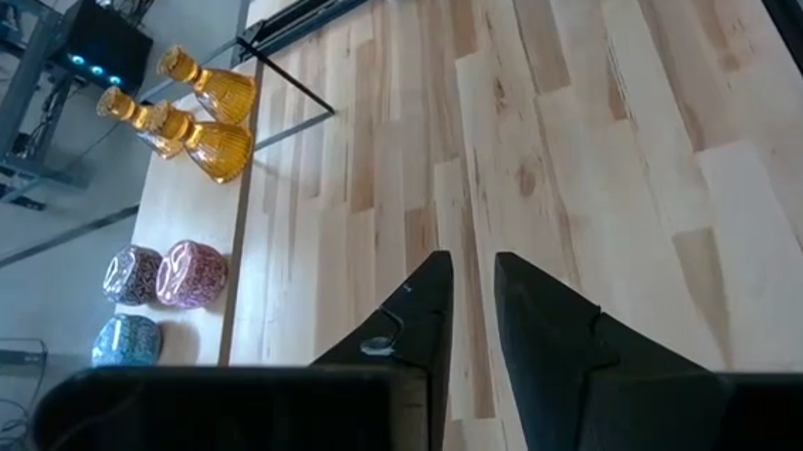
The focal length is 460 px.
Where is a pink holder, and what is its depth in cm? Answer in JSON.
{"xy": [193, 265], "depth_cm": 41.5}
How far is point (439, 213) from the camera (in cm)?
52.8
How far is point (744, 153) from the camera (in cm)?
39.3
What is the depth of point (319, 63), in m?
0.755
